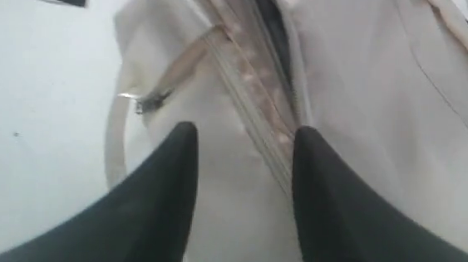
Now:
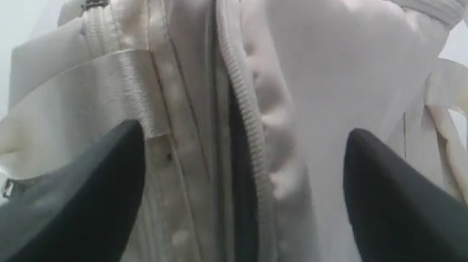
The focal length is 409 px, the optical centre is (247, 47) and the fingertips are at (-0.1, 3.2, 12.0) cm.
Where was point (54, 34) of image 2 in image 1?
out of view
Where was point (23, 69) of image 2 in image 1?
[124, 22]
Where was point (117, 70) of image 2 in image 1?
out of view
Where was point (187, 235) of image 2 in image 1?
[252, 76]
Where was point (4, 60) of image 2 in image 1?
[109, 33]
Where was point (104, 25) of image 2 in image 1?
out of view
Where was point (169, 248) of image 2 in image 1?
[244, 82]
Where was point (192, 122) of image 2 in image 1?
[233, 13]
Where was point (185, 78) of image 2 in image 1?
out of view
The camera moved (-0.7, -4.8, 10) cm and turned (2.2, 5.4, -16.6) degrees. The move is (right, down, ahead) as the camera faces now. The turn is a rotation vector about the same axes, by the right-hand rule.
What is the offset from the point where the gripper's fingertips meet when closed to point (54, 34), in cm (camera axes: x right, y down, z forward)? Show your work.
Match in image 1: out of view, so can't triangulate
Estimated depth ≈ 18.7 cm
Right of the camera = (x - centre x) * depth / focal length = (54 - 247) * 18.7 / 409 = -8.8 cm
Down from the camera = (y - centre y) * depth / focal length = (34 - 47) * 18.7 / 409 = -0.6 cm
Offset = (right, down, depth) - fingertips = (-8.8, -0.6, 18.7) - (-0.1, 3.2, 12.0) = (-8.7, -3.8, 6.7) cm
Would closing now pinch that exact spot? no
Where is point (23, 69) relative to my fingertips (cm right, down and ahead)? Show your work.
Match in image 1: (124, 22)
Lens distortion: small
Corrected for the turn = (124, 22) rotated by (-2.2, -5.4, 16.6) degrees = (92, -4)
Shift in y = -4 - 69 = -73 px
Pixels from centre = -4 - 47 = -51 px
Depth = (focal length * move down - pixels from centre * move ahead) / shift = (409 * (-4.8) - (-51) * 10) / (-73) = (-1963.2 - (-510)) / (-73) = -1453.2 / (-73) = 19.9 cm
Right of the camera = (x - centre x) * depth / focal length = (23 - 247) * 19.9 / 409 = -10.9 cm
Down from the camera = (y - centre y) * depth / focal length = (69 - 47) * 19.9 / 409 = 1.1 cm
Offset = (right, down, depth) - fingertips = (-10.9, 1.1, 19.9) - (-0.1, 3.2, 12.0) = (-10.8, -2.1, 7.9) cm
Would closing now pinch that exact spot? no
